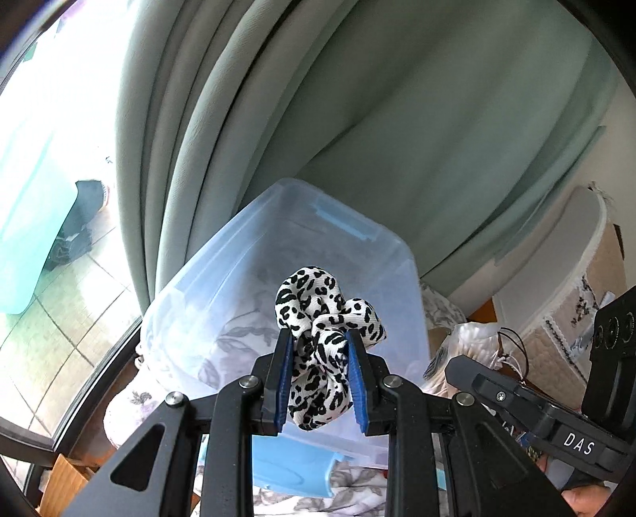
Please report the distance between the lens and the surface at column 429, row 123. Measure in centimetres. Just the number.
40.0

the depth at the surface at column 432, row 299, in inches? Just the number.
27.6

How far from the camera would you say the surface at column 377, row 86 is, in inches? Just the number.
14.6

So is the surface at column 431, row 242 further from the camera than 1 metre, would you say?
No

